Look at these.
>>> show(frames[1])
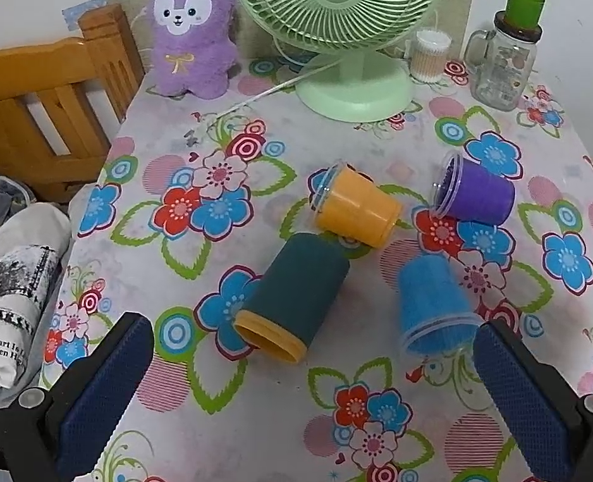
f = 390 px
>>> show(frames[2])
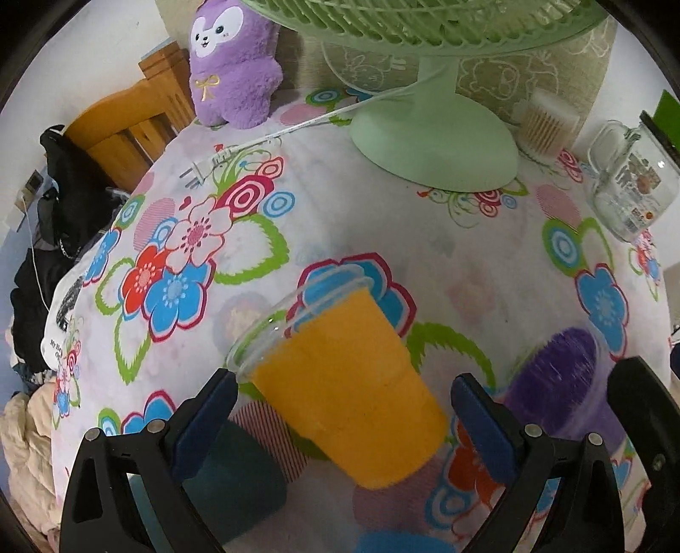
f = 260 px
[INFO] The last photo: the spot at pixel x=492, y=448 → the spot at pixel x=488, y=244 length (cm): 14.3
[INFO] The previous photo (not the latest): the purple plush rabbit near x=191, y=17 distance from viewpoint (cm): 45.3
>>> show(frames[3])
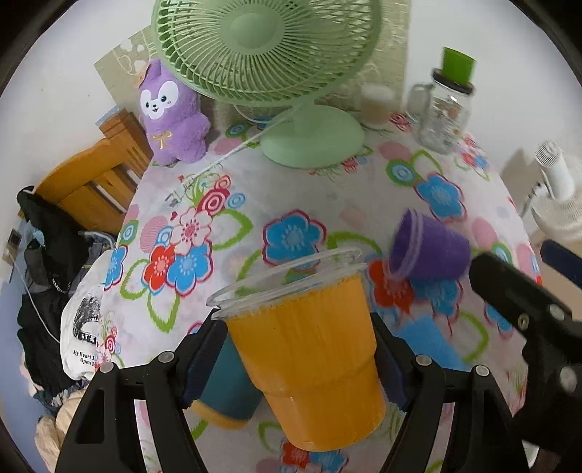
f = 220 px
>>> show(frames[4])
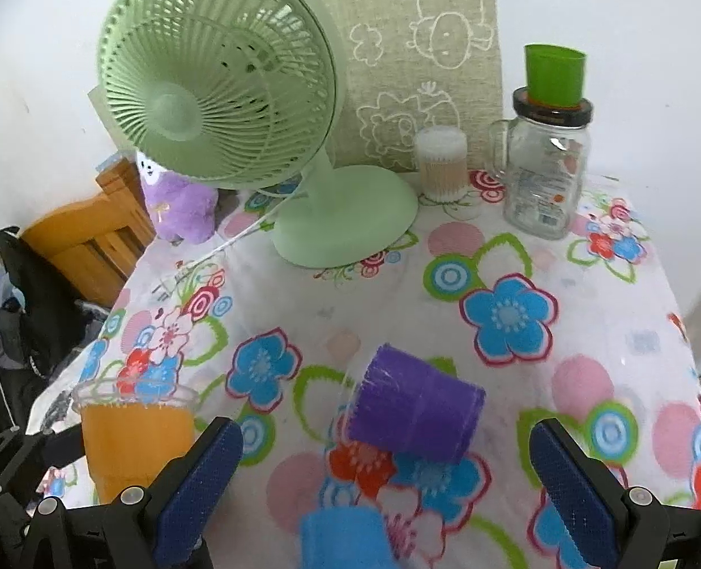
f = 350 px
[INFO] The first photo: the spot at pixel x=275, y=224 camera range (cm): 42.3
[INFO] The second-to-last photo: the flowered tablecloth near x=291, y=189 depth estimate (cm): 29.5
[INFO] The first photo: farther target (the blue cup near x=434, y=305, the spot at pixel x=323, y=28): spot at pixel x=323, y=28
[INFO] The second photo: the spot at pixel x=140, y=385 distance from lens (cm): 15.1
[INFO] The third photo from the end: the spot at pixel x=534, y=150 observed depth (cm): 19.1
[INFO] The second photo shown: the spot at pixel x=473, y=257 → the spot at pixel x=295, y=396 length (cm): 14.5
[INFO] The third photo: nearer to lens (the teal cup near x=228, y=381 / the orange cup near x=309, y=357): orange cup
